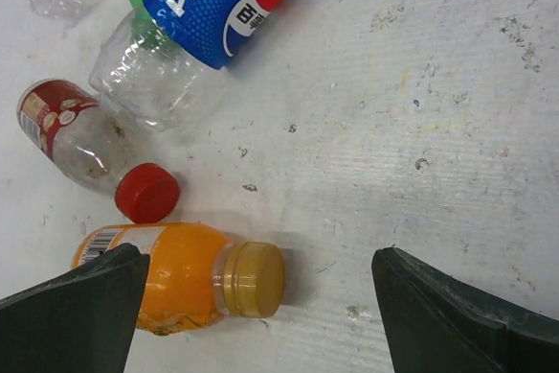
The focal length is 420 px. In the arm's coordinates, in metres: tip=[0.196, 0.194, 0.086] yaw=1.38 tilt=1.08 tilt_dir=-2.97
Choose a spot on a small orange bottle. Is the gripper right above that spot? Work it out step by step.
Small orange bottle: at (214, 274)
Going straight down, the gripper lands at: (349, 249)
Error right in the picture ≈ -0.056 m
Error up in the picture ≈ -0.012 m
Picture right, in the arm's axes = (cos(yaw), sin(yaw)) = (cos(1.38), sin(1.38)) = (0.190, 0.982)
Picture up, in the arm's axes = (-sin(yaw), cos(yaw)) = (-0.982, 0.190)
Move = error right × picture right + error up × picture up = -0.056 × (0.190, 0.982) + (-0.012) × (-0.982, 0.190) = (0.001, -0.057) m
Target = tip + move = (0.196, 0.194) + (0.001, -0.057) = (0.197, 0.137) m
Distance to move = √(0.001² + (-0.057)²) = 0.057 m
Lined up (within 0.02 m)? 0.057 ≥ 0.02, so no
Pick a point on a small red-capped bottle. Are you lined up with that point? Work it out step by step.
Small red-capped bottle: at (88, 145)
Going straight down, the gripper lands at: (349, 249)
Error right in the picture ≈ -0.167 m
Error up in the picture ≈ 0.070 m
Picture right, in the arm's axes = (cos(yaw), sin(yaw)) = (cos(1.38), sin(1.38)) = (0.190, 0.982)
Picture up, in the arm's axes = (-sin(yaw), cos(yaw)) = (-0.982, 0.190)
Move = error right × picture right + error up × picture up = -0.167 × (0.190, 0.982) + 0.070 × (-0.982, 0.190) = (-0.100, -0.151) m
Target = tip + move = (0.196, 0.194) + (-0.100, -0.151) = (0.096, 0.043) m
Distance to move = √((-0.100)² + (-0.151)²) = 0.181 m
Lined up (within 0.02 m)? 0.181 ≥ 0.02, so no
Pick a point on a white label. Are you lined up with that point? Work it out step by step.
White label: at (29, 125)
Going straight down, the gripper lands at: (349, 249)
Error right in the picture ≈ -0.230 m
Error up in the picture ≈ 0.092 m
Picture right, in the arm's axes = (cos(yaw), sin(yaw)) = (cos(1.38), sin(1.38)) = (0.190, 0.982)
Picture up, in the arm's axes = (-sin(yaw), cos(yaw)) = (-0.982, 0.190)
Move = error right × picture right + error up × picture up = -0.230 × (0.190, 0.982) + 0.092 × (-0.982, 0.190) = (-0.134, -0.208) m
Target = tip + move = (0.196, 0.194) + (-0.134, -0.208) = (0.062, -0.014) m
Distance to move = √((-0.134)² + (-0.208)²) = 0.247 m
Lined up (within 0.02 m)? 0.247 ≥ 0.02, so no
